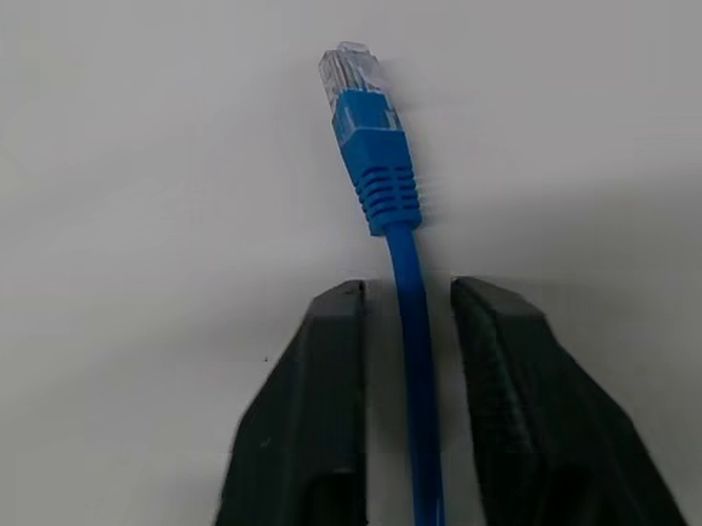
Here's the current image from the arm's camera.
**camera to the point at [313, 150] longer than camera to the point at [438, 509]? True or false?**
true

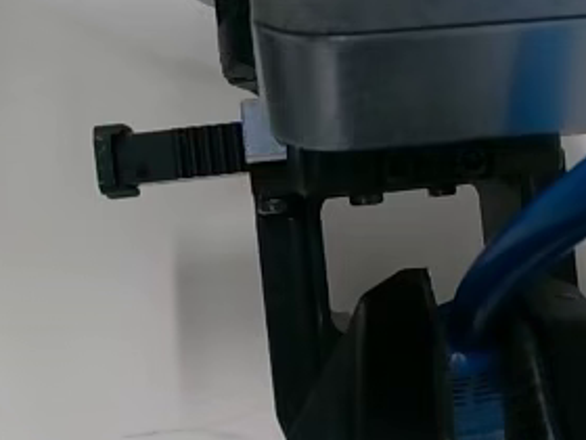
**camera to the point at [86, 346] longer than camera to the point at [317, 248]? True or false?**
true

